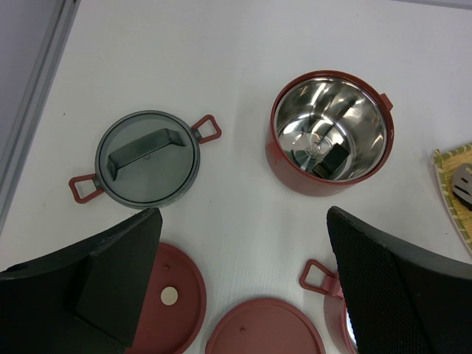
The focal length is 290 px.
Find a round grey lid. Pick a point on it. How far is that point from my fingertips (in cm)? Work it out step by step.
Where the fingertips would meet: pixel (241, 214), depth ≈ 14.9 cm
Round grey lid: pixel (148, 154), depth ≈ 39.7 cm
Forward = object depth − fingertip depth = 39.7 − 14.9 = 24.8 cm
Right of the fingertips ≈ -12.7 cm
Down from the fingertips ≈ -5.1 cm
Straight-line distance = √(forward² + right² + down²) = √(24.8² + (-12.7)² + (-5.1)²) = 28.3 cm
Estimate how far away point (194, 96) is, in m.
0.441
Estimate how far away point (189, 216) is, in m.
0.392
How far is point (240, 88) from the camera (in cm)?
44.7
